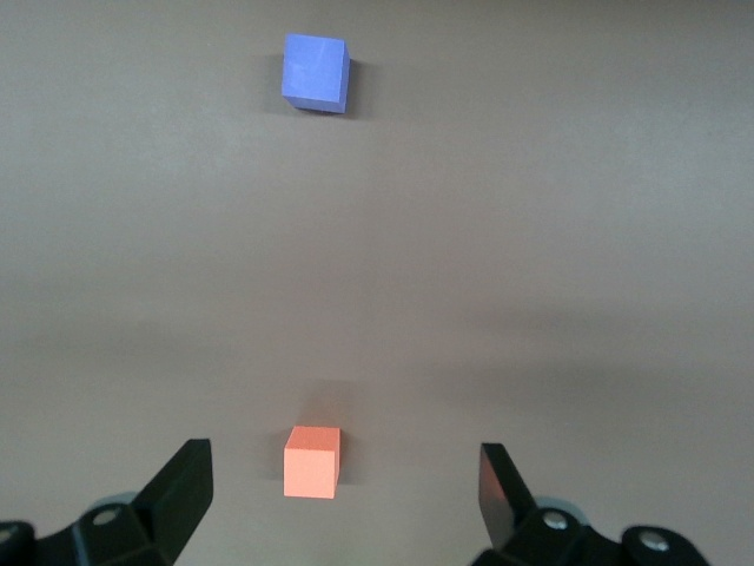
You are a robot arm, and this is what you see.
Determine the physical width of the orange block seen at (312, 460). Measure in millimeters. 66 mm
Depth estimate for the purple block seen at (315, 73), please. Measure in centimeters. 45.0 cm
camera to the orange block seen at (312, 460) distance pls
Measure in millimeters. 529 mm
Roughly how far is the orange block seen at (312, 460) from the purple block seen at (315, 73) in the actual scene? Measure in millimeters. 421 mm
